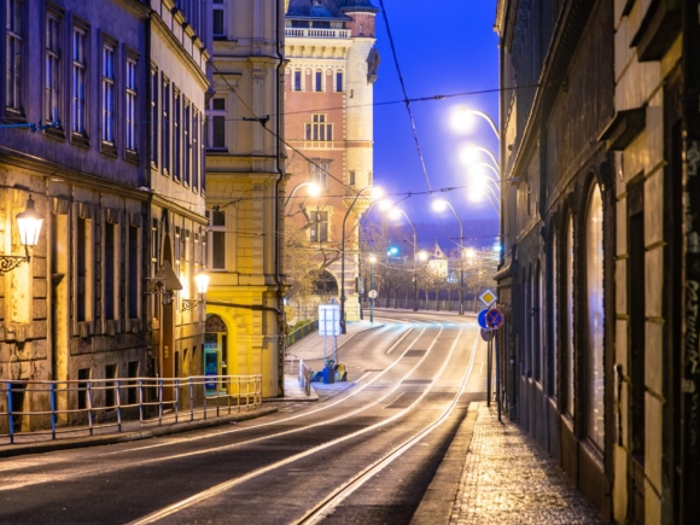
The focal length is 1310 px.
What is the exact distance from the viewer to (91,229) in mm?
27867

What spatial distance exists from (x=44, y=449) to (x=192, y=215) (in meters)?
20.7

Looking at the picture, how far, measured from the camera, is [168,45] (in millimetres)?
35652

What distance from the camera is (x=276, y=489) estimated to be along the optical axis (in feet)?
48.7

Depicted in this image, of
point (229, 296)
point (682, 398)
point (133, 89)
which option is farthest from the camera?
point (229, 296)

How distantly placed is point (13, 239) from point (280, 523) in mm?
12533

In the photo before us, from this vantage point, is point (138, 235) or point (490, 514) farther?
point (138, 235)

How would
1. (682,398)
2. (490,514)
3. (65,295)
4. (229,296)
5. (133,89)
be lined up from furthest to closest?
(229,296) > (133,89) > (65,295) > (490,514) > (682,398)

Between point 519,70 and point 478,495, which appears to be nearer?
point 478,495

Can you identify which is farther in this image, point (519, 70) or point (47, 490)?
point (519, 70)

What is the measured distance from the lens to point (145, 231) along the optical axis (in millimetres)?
32300

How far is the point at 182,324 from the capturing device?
3772 centimetres

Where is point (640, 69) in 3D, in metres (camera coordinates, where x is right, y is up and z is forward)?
(2.06, 1.37, 9.39)

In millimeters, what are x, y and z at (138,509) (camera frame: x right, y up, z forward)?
(-2007, -2346, 12311)

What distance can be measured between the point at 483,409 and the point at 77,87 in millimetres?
18619

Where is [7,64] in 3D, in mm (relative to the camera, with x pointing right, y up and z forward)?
(-6073, 3516, 22963)

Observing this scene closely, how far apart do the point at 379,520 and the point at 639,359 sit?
3.56 m

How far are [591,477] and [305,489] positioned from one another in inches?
132

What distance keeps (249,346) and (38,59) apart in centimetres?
2866

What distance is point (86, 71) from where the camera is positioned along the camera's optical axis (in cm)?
2751

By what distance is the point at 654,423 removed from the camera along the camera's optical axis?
8.94 m

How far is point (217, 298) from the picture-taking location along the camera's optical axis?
51532 mm

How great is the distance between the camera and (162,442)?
921 inches
